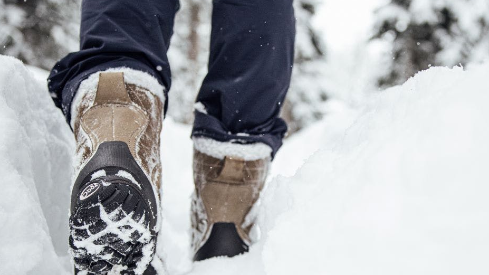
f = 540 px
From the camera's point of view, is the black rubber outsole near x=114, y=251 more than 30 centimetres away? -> Yes
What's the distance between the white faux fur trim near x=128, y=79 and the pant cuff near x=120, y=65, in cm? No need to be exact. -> 2 centimetres
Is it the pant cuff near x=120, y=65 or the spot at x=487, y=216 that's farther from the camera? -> The pant cuff near x=120, y=65
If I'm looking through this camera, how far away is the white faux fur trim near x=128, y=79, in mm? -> 750 millimetres
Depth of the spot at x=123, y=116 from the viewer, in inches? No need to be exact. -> 28 inches
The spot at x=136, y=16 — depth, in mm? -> 790 millimetres
